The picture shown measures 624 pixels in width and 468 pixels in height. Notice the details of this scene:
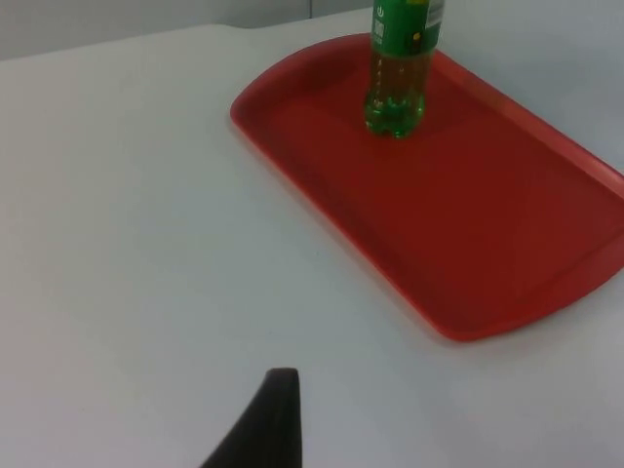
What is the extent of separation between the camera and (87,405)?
41.3 centimetres

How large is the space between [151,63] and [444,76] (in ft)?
1.087

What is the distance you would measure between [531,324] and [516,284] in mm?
37

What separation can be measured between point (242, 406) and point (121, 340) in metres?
0.106

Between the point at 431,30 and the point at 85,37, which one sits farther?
the point at 85,37

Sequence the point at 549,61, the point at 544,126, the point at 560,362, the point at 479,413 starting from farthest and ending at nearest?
the point at 549,61 > the point at 544,126 > the point at 560,362 > the point at 479,413

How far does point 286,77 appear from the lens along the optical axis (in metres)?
0.636

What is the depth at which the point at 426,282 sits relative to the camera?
488mm

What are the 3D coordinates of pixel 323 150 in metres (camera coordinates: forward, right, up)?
(0.591, 0.007, 0.093)

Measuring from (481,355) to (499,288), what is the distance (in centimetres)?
6.7

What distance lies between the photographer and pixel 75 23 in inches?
26.87

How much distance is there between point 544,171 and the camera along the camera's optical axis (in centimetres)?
57.9

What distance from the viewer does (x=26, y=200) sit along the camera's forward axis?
0.538 m

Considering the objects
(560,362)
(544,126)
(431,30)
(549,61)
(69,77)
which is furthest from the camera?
(549,61)

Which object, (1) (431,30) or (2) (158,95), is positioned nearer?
(1) (431,30)

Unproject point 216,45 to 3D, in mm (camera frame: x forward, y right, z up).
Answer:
(712, -117, 236)

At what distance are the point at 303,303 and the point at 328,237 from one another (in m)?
0.073

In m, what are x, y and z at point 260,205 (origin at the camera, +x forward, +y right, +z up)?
(0.542, -0.050, 0.036)

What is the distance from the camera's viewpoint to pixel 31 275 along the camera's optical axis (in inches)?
19.04

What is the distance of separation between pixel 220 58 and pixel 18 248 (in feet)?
1.059

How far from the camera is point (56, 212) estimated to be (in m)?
0.530

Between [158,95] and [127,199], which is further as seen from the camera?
[158,95]

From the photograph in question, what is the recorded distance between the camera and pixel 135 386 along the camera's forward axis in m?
0.423
